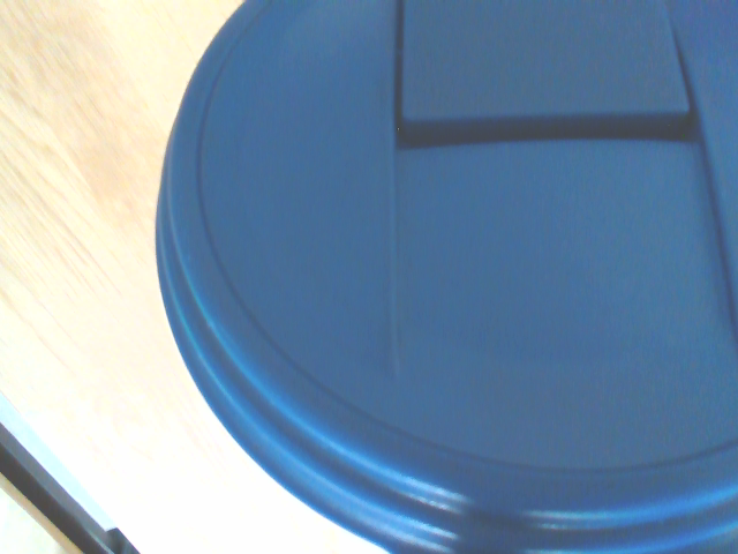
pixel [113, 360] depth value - 14.9 inches.
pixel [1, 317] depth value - 14.1 inches.
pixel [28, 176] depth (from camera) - 12.9 inches.
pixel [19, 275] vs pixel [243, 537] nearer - Pixel [19, 275].
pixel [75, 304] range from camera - 14.2 inches.
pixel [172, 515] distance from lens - 17.1 inches.
